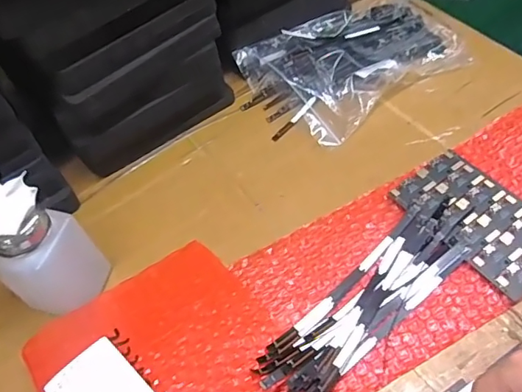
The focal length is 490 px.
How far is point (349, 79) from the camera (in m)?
0.494
